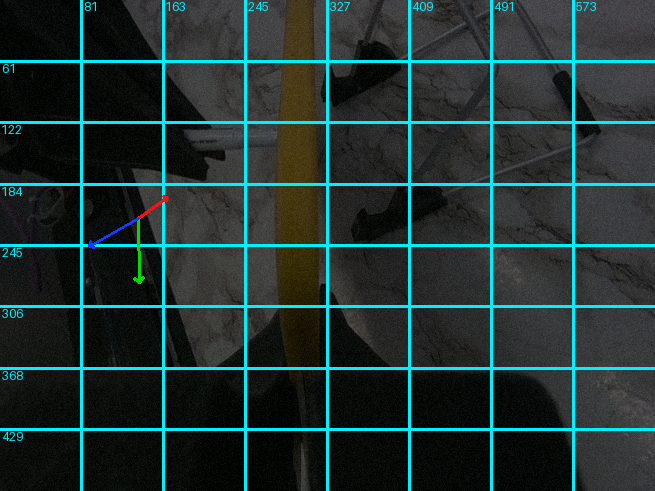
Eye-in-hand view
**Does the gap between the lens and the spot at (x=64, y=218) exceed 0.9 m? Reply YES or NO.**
NO

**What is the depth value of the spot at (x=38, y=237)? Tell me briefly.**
About 0.569 m.

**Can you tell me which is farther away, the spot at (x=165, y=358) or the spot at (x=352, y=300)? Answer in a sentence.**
The spot at (x=165, y=358) is deeper.

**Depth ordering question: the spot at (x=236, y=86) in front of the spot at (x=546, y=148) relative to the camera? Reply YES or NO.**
NO

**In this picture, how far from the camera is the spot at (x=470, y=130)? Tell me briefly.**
Approximately 0.312 m.

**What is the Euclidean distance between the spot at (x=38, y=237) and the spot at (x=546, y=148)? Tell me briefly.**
Close to 0.642 m.

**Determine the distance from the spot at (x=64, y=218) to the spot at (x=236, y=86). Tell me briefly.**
Roughly 0.311 m.

